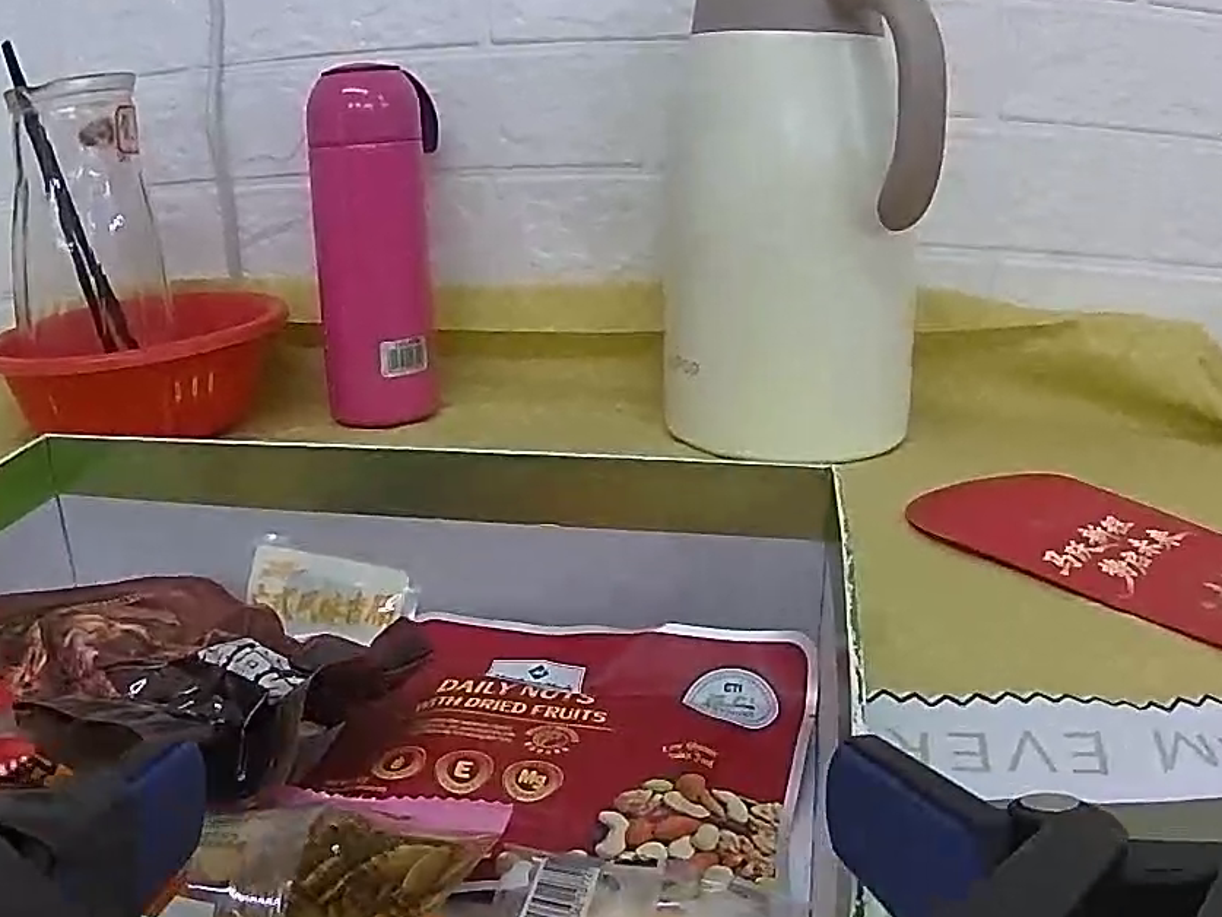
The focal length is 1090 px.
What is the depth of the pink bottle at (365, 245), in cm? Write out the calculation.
Actual span ≈ 6.4 cm
Endpoints: (313, 245), (429, 245)
Span in pixels = 429 - 313 = 116 px
Depth = focal length × actual span / span in pixels = 1090 × 6.4 / 116 = 60.1 cm
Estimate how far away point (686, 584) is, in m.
0.326
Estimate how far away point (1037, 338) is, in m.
0.561
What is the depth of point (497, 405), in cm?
62.4
